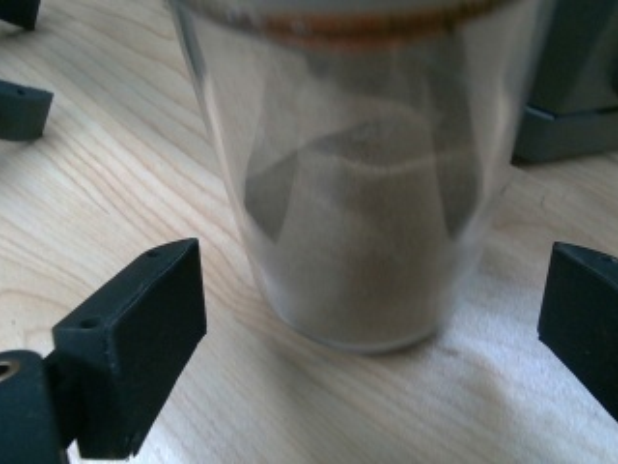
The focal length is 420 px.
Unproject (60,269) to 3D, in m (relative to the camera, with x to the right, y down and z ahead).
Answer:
(-0.068, 0.010, 0.120)

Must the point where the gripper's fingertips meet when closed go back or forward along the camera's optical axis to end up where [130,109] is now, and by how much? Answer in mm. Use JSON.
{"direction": "forward", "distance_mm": 41}

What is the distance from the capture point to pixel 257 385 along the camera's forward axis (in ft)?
0.319

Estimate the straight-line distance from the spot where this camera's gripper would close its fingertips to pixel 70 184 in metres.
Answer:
0.096

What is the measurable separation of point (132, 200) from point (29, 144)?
0.163 feet

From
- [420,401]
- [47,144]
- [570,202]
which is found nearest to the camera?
[420,401]

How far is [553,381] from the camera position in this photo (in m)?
0.091

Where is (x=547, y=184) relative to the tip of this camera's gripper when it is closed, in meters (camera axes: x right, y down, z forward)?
(0.054, -0.020, 0.007)

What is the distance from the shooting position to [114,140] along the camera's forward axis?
0.475 ft

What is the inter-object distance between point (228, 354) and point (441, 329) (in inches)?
2.02

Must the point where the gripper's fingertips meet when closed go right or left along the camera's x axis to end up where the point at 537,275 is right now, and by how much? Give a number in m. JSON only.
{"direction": "right", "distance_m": 0.043}

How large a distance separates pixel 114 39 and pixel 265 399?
6.35 inches

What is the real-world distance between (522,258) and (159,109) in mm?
128

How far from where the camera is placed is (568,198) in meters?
0.115

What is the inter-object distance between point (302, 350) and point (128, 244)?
0.195ft

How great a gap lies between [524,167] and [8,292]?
0.493 feet

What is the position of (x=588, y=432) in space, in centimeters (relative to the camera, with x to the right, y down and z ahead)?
(5.9, 4.2, 8.5)

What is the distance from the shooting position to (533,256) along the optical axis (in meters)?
0.107

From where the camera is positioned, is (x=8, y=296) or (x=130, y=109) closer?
(x=8, y=296)

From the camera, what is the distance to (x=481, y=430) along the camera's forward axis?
87 millimetres

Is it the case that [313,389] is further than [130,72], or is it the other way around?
[130,72]

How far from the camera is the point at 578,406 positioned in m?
0.087

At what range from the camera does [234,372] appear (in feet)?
0.327

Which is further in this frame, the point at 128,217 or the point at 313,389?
the point at 128,217

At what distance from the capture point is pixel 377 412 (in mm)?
92

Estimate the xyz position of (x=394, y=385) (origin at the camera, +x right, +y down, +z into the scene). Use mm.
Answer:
(20, 35, 94)

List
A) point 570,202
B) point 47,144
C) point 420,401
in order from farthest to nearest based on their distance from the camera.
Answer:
point 47,144 > point 570,202 > point 420,401
